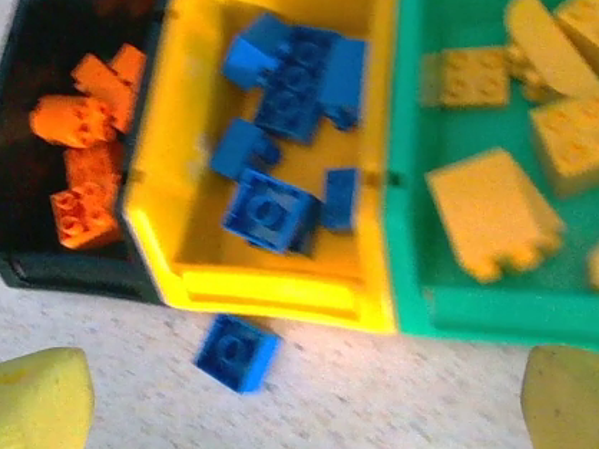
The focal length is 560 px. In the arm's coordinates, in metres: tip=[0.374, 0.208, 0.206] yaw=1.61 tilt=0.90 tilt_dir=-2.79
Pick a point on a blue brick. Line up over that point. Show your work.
Blue brick: pixel (235, 355)
Going straight down, the gripper lands at: (456, 387)
Offset right in the image ≈ -0.105 m
Offset up in the image ≈ 0.017 m
Image right, in the arm's axes = (cos(yaw), sin(yaw)) = (cos(1.61), sin(1.61)) = (-0.039, 0.999)
Image up, in the arm's axes = (-sin(yaw), cos(yaw)) = (-0.999, -0.039)
Move = offset right · image right + offset up · image up = -0.105 · (-0.039, 0.999) + 0.017 · (-0.999, -0.039) = (-0.013, -0.106) m
Target = tip + move = (0.374, 0.208) + (-0.013, -0.106) = (0.361, 0.102) m
Distance to move = √((-0.013)² + (-0.106)²) = 0.107 m
Lined up to begin with (within 0.02 m)? 0.107 ≥ 0.02, so no
